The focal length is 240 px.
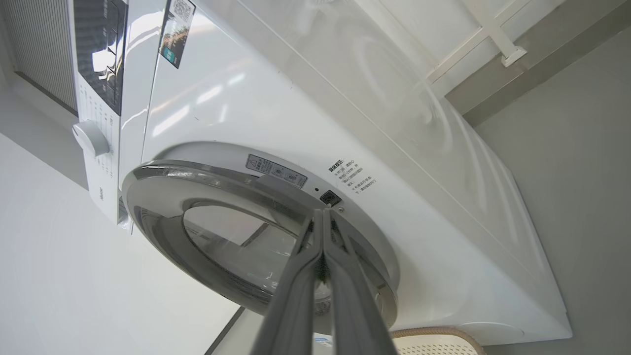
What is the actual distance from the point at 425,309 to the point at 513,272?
13.2cm

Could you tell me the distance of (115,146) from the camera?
1.129ft

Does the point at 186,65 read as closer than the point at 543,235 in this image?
Yes

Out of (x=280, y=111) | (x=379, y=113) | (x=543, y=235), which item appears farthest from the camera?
(x=543, y=235)

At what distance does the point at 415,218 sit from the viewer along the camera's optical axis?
253mm

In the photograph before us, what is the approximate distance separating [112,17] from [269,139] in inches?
7.55

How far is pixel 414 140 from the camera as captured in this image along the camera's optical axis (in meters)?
0.311

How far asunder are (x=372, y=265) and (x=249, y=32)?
0.797 feet

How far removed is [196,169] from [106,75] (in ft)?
0.535

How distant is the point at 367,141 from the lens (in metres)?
0.235

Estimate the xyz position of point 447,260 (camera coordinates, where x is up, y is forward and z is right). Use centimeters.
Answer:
(-9.9, 27.6, 15.8)

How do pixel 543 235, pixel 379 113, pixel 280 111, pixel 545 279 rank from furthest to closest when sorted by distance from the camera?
pixel 543 235, pixel 545 279, pixel 379 113, pixel 280 111

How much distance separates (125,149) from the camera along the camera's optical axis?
0.338m

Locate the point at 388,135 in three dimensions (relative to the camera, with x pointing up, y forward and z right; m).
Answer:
(0.045, 0.269, 0.085)

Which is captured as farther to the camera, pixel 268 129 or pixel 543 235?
pixel 543 235

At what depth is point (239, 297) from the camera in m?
0.533

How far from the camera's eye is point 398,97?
354 mm

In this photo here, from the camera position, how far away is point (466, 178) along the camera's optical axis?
361 mm

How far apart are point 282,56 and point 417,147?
0.196 m

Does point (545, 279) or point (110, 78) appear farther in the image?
point (545, 279)

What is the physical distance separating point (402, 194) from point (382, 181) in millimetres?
25

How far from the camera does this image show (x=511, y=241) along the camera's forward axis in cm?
34.9

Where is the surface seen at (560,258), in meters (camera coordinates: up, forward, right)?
(-0.161, 0.437, 0.480)
